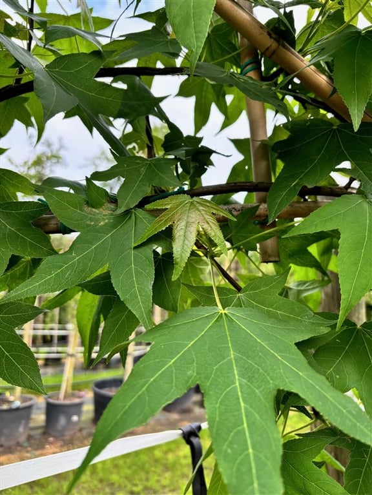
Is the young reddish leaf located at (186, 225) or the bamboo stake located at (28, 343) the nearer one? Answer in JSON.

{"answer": "young reddish leaf"}

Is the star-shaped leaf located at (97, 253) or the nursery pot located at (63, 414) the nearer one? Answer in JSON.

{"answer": "star-shaped leaf"}

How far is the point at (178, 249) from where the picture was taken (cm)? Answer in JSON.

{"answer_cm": 66.7}

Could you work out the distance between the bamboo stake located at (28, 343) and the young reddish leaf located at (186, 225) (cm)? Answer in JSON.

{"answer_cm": 346.0}

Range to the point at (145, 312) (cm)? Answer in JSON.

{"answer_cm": 65.6}

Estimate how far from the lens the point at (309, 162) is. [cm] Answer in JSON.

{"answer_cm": 80.0}

